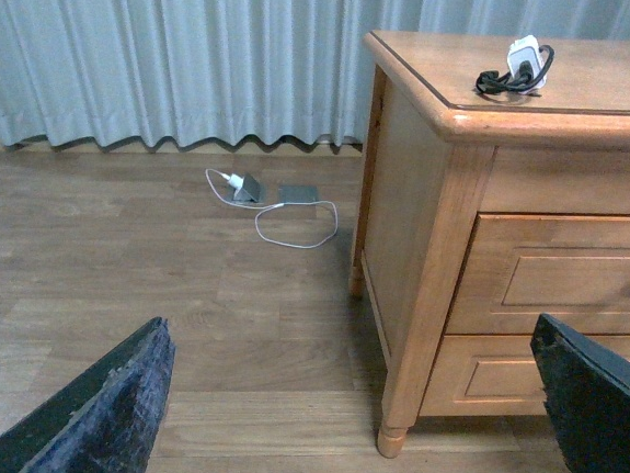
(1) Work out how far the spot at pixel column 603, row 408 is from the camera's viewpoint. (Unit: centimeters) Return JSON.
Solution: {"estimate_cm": 7.8}
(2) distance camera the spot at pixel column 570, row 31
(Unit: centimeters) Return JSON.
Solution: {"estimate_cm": 143.0}
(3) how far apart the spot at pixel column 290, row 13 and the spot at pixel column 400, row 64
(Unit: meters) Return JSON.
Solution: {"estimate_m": 1.088}
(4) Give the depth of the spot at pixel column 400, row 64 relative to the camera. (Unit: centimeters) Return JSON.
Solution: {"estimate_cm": 47.5}
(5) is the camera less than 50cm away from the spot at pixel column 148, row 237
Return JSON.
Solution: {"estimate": false}
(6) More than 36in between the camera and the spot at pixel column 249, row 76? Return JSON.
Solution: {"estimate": true}
